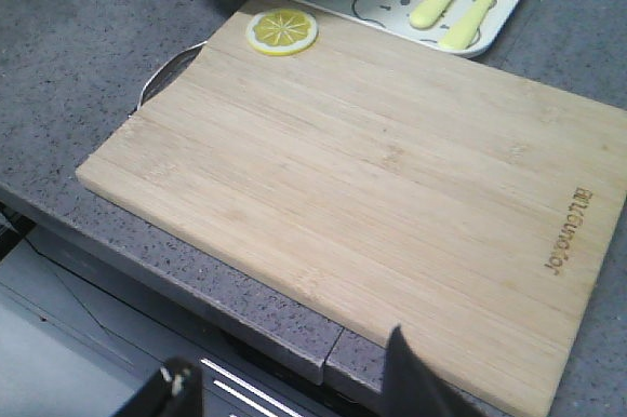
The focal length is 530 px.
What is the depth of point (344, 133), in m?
0.380
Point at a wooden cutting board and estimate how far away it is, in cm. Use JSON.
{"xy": [392, 180], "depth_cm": 35.6}
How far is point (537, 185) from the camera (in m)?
0.347
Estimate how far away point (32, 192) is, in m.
0.387
